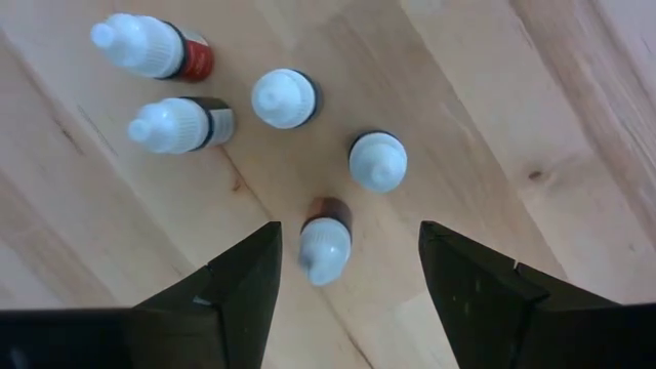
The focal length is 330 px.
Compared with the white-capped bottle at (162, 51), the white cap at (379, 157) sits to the right in the photo.
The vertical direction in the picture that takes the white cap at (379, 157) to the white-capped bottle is up.
